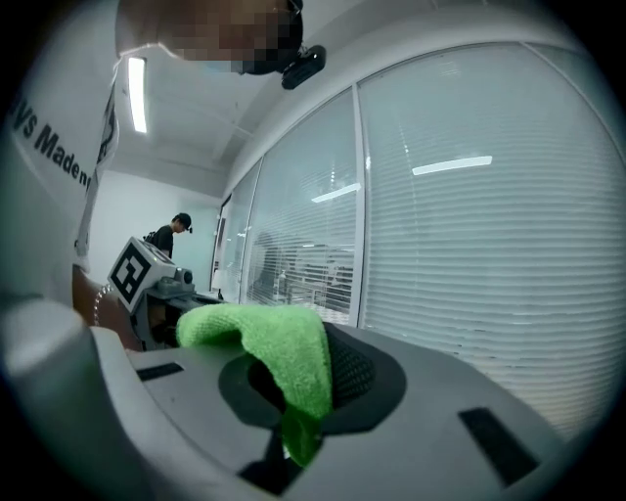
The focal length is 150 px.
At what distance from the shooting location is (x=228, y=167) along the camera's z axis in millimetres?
2854

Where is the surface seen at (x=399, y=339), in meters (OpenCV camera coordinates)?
(0.233, 0.246, 0.344)

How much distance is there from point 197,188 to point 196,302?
11.570ft

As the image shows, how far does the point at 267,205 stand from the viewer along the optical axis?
1154 millimetres

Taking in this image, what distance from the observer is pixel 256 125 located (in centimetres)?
191.8

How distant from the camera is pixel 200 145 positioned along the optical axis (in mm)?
2249

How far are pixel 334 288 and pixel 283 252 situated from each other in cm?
42.6

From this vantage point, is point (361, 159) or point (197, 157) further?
point (197, 157)

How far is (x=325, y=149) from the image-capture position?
0.77 metres

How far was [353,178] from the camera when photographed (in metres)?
0.58

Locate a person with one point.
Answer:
(164, 240)

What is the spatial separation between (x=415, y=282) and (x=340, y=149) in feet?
2.32

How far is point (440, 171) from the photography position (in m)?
0.34

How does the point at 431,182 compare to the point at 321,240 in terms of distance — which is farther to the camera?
the point at 321,240

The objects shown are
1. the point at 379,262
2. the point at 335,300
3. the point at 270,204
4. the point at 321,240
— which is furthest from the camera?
the point at 270,204

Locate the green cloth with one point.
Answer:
[265, 343]

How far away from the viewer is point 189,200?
235.9 centimetres

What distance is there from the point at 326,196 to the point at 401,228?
0.40 metres

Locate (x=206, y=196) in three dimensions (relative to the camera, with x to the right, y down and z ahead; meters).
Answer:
(-2.265, -1.138, 2.579)
